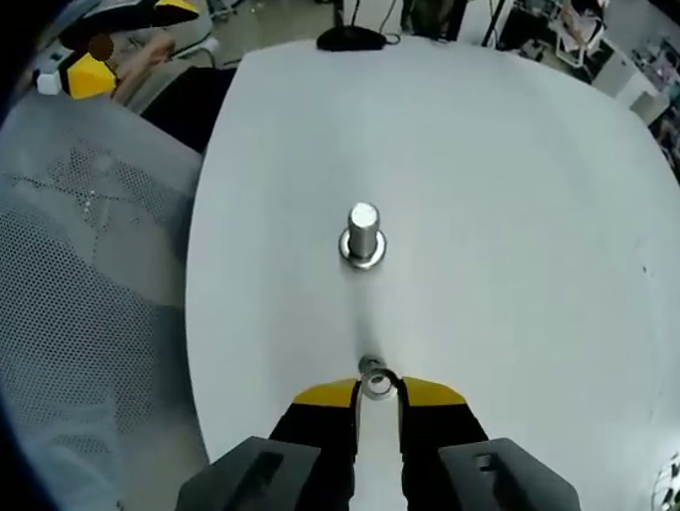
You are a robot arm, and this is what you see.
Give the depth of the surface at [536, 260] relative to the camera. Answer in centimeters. 20.7
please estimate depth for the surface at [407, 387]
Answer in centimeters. 9.4
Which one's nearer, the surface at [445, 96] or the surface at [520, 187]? surface at [520, 187]
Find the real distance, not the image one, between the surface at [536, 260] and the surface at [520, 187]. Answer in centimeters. 8.7
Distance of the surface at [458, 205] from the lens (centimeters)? 23.0
